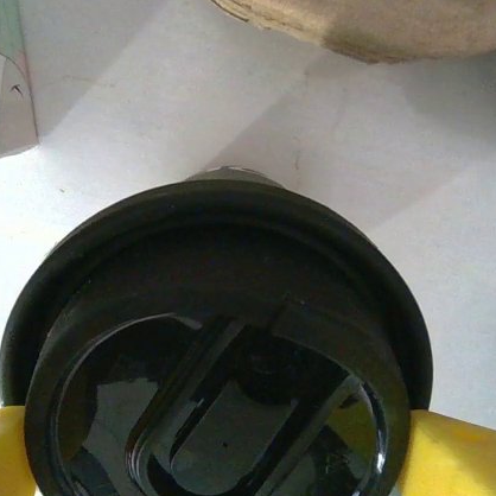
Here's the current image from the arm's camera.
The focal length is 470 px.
The sideways and vertical offset from the gripper's axis to the pulp carrier at column 405, row 16 is 38mm right and 75mm up.
Relative to the gripper's fingertips, the round black lid at column 215, row 383 is positioned 1mm left, 15mm up and 4mm back.
The approach depth from the fingertips to the pulp carrier at column 405, row 16 is about 40mm.
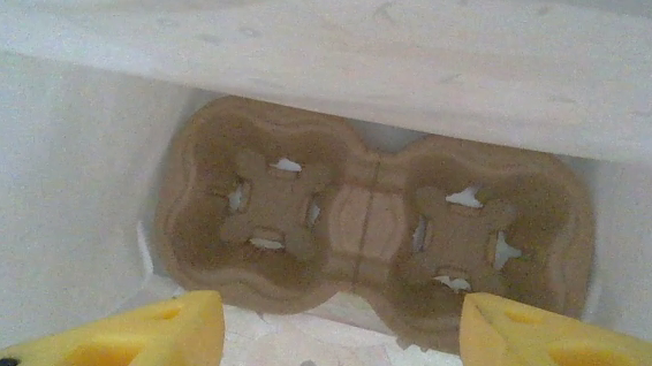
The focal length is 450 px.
The approach depth from the fingertips to the brown pulp carrier is about 118mm.
